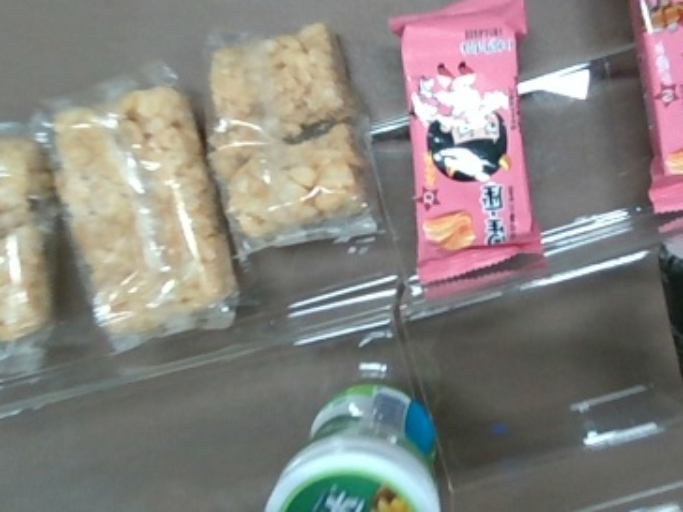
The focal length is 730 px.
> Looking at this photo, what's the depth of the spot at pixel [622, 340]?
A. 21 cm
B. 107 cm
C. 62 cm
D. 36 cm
D.
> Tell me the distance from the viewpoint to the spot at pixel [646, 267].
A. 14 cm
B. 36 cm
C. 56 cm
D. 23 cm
B.
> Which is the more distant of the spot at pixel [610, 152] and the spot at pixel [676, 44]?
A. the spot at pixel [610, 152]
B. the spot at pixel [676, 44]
A.
